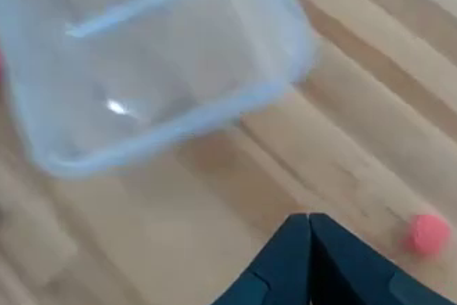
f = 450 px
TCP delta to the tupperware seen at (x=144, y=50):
left 102 millimeters / up 12 millimeters / forward 239 millimeters
